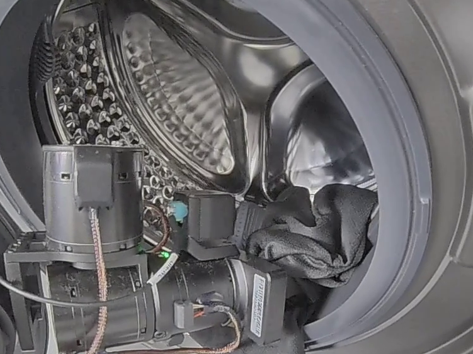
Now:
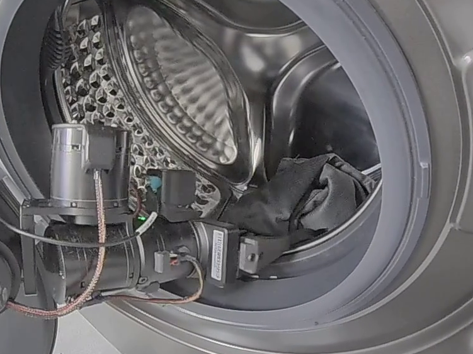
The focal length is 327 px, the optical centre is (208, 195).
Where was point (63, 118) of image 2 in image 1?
[54, 131]
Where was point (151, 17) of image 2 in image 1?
[147, 25]
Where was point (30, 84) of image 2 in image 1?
[19, 97]
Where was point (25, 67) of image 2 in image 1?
[13, 80]
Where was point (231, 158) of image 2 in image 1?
[228, 168]
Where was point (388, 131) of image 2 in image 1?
[387, 163]
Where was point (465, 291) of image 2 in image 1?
[463, 321]
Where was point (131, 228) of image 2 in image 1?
moved
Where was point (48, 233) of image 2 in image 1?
moved
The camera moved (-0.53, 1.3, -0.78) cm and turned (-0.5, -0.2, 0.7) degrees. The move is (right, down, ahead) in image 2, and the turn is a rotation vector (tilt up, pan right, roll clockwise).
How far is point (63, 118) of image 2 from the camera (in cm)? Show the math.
In image 1: (54, 131)
Lens distortion: too large to triangulate
Depth by eye ≈ 32.2 cm
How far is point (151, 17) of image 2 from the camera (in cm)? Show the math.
In image 1: (147, 25)
Lens distortion: too large to triangulate
Depth by eye ≈ 44.4 cm
